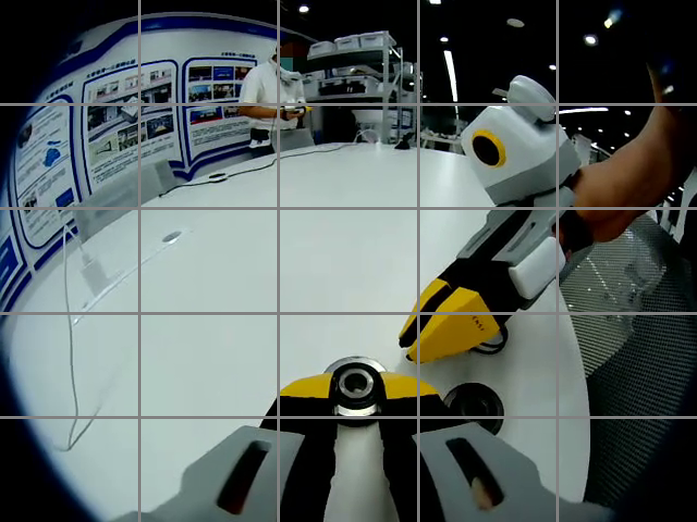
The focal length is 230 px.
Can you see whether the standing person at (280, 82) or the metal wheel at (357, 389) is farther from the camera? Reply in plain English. Of the standing person at (280, 82) and the metal wheel at (357, 389), the more remote from the camera is the standing person.
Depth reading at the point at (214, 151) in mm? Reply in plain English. The point at (214, 151) lies at roughly 1805 mm from the camera.
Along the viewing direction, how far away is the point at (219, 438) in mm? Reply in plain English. The depth at the point at (219, 438) is 95 mm.
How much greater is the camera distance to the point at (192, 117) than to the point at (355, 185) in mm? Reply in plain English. The front-to-back separation from the point at (355, 185) back to the point at (192, 117) is 884 mm.
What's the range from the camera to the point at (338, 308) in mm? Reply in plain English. Relative to the camera, the point at (338, 308) sits at a depth of 197 mm.
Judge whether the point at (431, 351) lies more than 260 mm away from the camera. Nope.
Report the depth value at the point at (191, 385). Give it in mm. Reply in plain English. From the viewpoint of this photo, the point at (191, 385) is 123 mm away.
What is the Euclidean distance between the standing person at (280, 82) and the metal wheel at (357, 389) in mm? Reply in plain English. The distance separating the standing person at (280, 82) and the metal wheel at (357, 389) is roughly 1670 mm.
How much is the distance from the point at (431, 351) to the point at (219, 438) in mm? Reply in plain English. The vector from the point at (431, 351) to the point at (219, 438) has a length of 141 mm.
